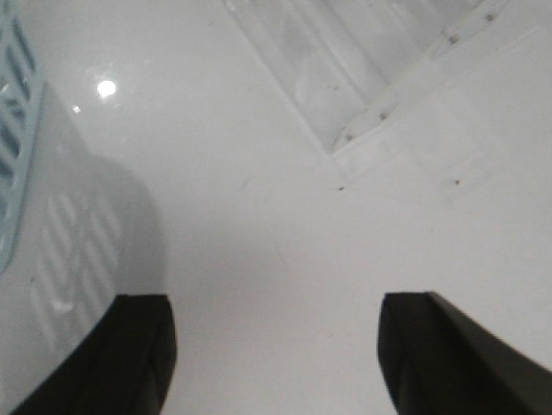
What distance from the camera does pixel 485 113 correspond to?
38.5 centimetres

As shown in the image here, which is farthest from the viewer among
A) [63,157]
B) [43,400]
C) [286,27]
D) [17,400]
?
[286,27]

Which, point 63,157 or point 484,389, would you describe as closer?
point 484,389

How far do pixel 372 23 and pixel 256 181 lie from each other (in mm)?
173

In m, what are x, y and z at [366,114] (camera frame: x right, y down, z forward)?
(0.069, -0.071, 0.361)

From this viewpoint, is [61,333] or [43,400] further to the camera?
[61,333]

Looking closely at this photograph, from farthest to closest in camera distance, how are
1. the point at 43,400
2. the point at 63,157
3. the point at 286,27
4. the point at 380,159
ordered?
the point at 286,27
the point at 380,159
the point at 63,157
the point at 43,400

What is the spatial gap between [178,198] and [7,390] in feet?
0.520

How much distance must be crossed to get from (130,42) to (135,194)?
0.125 metres

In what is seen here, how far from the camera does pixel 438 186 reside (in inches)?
14.24

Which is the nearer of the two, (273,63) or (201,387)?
(201,387)

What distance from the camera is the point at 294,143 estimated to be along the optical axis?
14.23 inches

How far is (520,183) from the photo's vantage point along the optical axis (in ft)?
1.215

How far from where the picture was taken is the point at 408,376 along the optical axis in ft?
0.309

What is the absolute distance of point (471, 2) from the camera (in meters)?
0.417

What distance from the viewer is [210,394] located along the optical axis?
11.91 inches

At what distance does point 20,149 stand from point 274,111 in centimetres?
18.0

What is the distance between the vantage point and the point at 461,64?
0.397m

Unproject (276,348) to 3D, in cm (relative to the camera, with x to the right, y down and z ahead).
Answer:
(0.0, 9.3, 31.6)

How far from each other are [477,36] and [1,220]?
1.273ft

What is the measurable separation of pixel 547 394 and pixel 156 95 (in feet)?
1.098

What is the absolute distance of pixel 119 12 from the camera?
0.377m

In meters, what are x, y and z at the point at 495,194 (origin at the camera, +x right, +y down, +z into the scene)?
(0.166, -0.010, 0.365)
